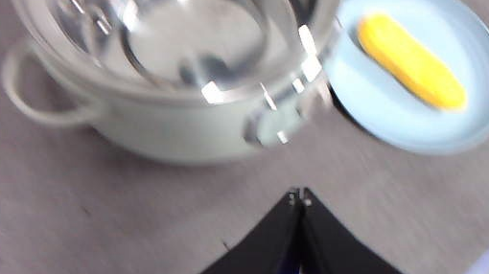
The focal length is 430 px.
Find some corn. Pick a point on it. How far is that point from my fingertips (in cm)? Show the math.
Where the fingertips would meet: at (299, 202), depth ≈ 13.3 cm
Corn: at (411, 60), depth ≈ 45.4 cm
Ahead = object depth - fingertip depth = 45.4 - 13.3 = 32.1 cm
Right of the fingertips ≈ 11.7 cm
Down from the fingertips ≈ -8.3 cm
Straight-line distance = sqrt(ahead^2 + right^2 + down^2) = sqrt(32.1^2 + 11.7^2 + (-8.3)^2) = 35.2 cm
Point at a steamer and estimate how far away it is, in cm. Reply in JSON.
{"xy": [168, 114], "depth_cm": 29.7}
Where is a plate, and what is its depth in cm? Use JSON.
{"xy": [465, 124], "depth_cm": 45.6}
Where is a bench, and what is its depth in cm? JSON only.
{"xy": [101, 219], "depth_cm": 38.1}
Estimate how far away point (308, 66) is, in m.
0.321
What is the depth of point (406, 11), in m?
0.506
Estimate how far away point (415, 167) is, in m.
0.438
